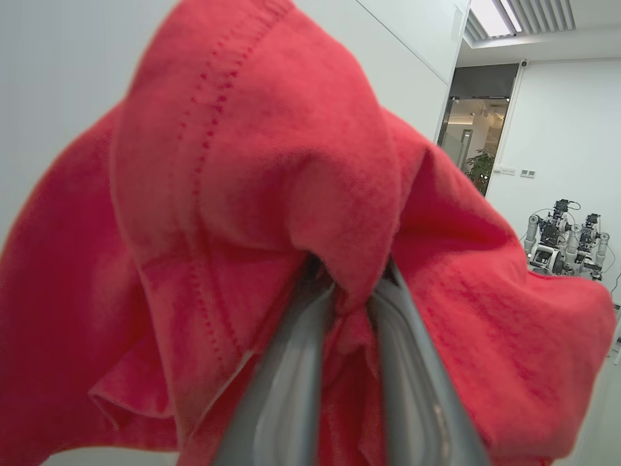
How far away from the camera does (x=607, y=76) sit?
2.839 meters

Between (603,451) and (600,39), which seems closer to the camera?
(603,451)

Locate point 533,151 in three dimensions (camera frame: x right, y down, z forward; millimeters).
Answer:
(2559, -942, 3357)

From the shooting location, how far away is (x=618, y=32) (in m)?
2.504

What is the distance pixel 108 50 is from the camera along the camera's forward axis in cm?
59.1

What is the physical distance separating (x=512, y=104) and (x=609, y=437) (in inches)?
148.30

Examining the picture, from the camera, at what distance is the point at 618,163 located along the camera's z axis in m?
2.721

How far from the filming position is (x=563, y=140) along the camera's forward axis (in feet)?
10.241

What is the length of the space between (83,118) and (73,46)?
120mm

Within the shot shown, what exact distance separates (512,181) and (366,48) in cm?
333.4

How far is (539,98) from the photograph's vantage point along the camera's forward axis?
3.351 m

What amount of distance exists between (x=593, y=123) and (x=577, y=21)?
1008 mm

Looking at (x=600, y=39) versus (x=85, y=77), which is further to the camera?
(x=600, y=39)

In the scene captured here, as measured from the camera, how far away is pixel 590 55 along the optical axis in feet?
9.613

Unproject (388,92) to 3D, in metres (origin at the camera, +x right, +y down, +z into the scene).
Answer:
(0.288, -0.518, 1.129)

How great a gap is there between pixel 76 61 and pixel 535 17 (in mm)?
3906

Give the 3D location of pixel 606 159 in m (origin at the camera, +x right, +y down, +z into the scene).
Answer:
(2.954, -0.732, 2.808)

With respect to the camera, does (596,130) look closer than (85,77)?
No

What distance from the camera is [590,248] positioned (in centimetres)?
271.1

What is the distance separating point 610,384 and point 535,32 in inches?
135.62

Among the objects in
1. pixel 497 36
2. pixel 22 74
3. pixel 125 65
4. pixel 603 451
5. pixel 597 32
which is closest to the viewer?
pixel 22 74

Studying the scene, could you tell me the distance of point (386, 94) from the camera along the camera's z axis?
1124mm

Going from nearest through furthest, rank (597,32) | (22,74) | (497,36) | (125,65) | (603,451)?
(22,74) → (125,65) → (603,451) → (597,32) → (497,36)
